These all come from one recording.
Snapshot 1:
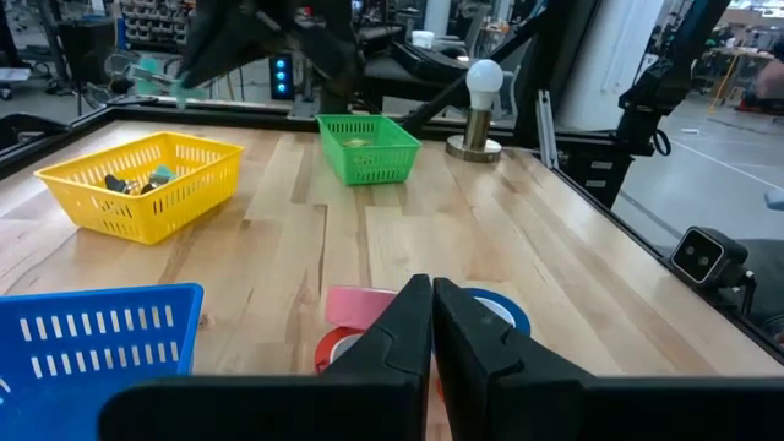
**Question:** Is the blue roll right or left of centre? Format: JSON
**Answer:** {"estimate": "right"}

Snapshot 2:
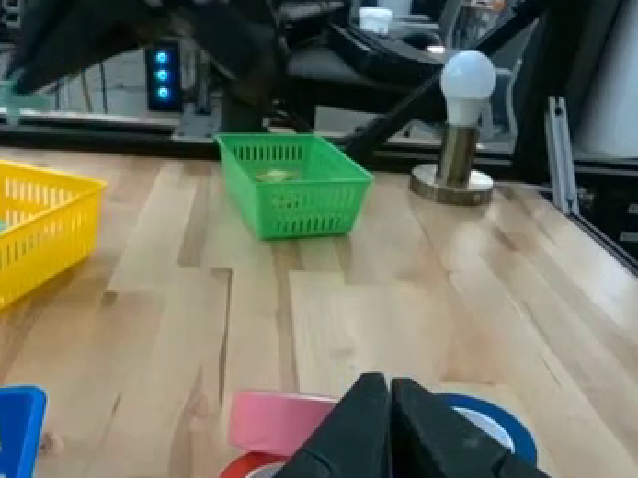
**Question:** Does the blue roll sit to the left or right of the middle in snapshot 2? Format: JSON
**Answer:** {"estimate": "right"}

